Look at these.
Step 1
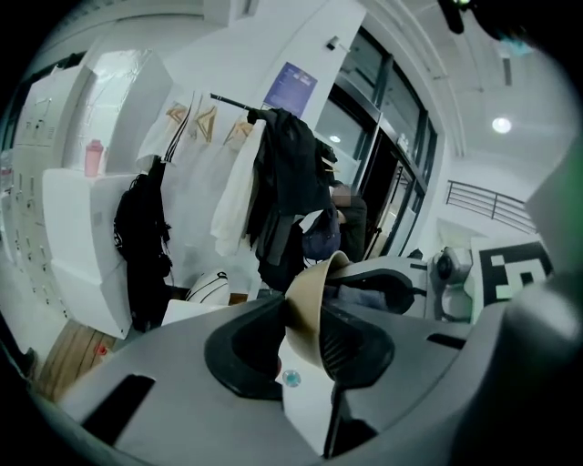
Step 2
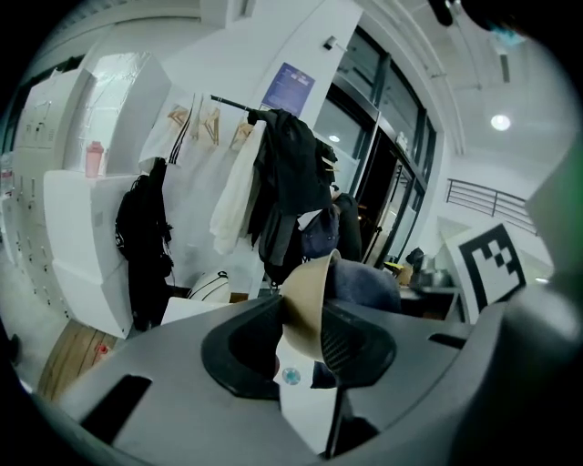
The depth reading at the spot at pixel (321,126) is one thousand three hundred fifty-nine millimetres.
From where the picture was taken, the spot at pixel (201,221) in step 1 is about eight hundred sixty-four millimetres away.
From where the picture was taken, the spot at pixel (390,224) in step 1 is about two thousand four hundred sixteen millimetres away.
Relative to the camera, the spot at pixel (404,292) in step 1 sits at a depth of ninety-four millimetres.
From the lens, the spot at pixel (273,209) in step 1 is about seven hundred eighteen millimetres away.
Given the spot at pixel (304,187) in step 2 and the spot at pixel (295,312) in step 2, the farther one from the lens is the spot at pixel (304,187) in step 2.
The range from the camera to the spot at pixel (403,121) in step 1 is one thousand six hundred thirty-eight millimetres.
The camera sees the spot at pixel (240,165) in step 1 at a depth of five hundred twenty-nine millimetres.
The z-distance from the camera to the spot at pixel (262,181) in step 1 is six hundred ten millimetres.
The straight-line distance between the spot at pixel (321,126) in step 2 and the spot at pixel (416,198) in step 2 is two thousand nine hundred eighty-seven millimetres.
